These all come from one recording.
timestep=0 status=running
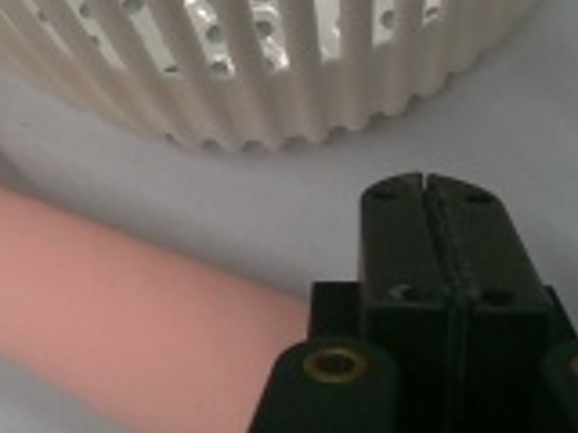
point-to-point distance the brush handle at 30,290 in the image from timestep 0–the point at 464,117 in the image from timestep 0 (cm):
8.0
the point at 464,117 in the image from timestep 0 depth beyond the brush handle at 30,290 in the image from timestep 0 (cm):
2.5
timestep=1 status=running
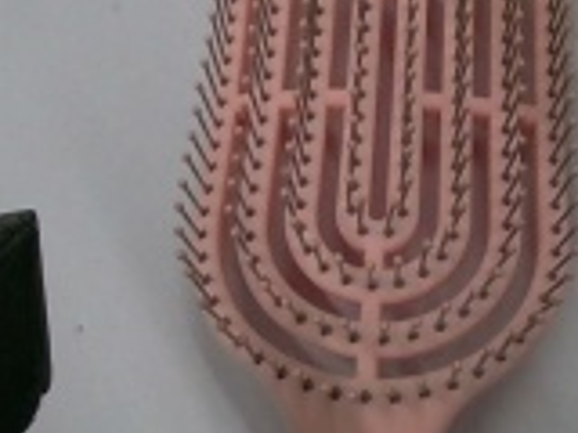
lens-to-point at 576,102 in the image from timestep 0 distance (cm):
14.1
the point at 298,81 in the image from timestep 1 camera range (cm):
15.8
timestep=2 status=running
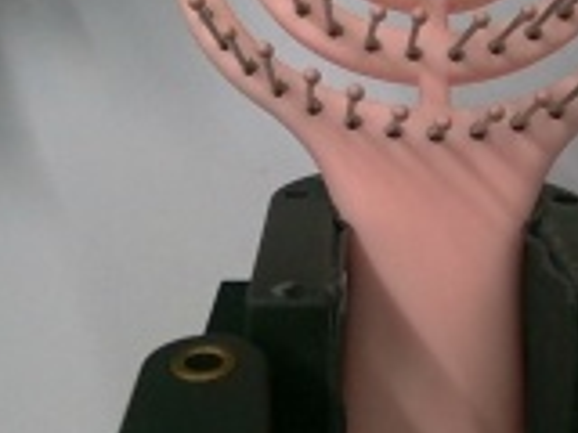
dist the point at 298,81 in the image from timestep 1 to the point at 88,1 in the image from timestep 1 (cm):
5.7
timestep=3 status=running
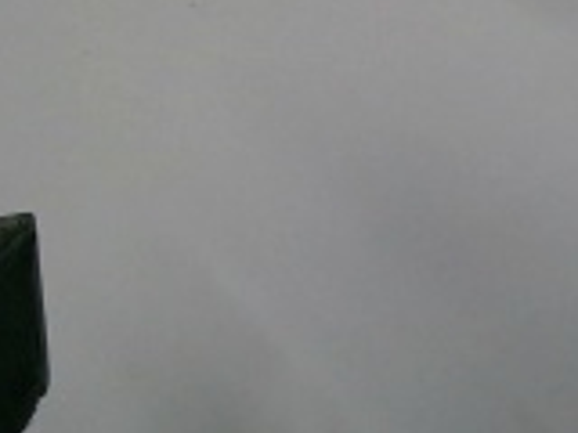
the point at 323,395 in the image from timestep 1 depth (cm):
12.8
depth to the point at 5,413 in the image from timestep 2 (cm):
21.1
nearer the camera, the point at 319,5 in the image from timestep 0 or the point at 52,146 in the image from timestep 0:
point at 319,5 in the image from timestep 0
